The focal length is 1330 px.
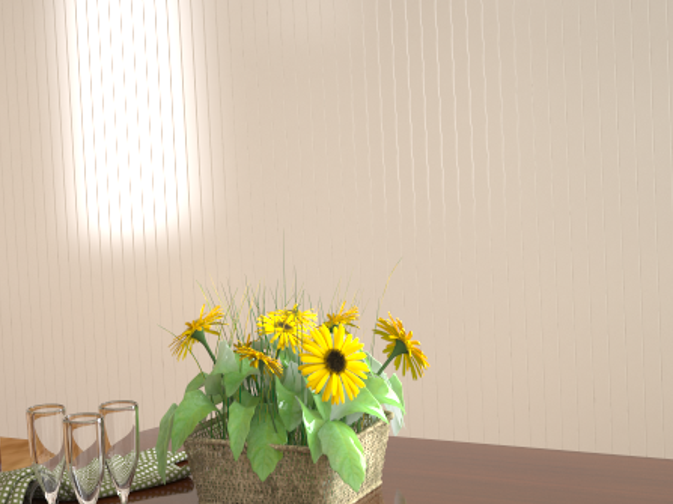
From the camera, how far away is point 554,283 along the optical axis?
4274mm

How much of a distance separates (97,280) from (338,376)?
12.1 ft

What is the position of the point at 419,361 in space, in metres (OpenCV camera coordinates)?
(0.09, 0.13, 1.57)

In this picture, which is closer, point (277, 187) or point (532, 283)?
point (532, 283)

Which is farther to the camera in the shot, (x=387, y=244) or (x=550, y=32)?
(x=387, y=244)

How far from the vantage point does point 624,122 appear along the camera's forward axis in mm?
4132

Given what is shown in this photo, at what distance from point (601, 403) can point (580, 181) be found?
690mm

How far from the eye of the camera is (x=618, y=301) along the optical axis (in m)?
4.20

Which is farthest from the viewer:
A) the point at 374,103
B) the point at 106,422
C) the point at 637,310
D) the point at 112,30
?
the point at 112,30

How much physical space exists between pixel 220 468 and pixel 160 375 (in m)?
3.42

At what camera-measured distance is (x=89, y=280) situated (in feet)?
16.5

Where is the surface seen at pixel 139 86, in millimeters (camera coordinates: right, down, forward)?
(-725, -611, 4846)

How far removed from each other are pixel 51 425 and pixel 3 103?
395 centimetres

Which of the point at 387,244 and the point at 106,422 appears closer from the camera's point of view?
the point at 106,422

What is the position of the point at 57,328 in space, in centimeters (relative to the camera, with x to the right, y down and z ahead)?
(-108, 30, 512)

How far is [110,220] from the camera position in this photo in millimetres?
4961

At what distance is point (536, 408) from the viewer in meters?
4.35

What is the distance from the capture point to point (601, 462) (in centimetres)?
171

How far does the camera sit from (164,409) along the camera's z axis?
4.95 m

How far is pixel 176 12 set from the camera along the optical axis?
4747mm

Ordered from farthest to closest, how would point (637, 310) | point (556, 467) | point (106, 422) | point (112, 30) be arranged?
1. point (112, 30)
2. point (637, 310)
3. point (556, 467)
4. point (106, 422)

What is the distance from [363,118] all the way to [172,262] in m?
0.93

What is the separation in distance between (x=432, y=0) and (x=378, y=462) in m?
2.94
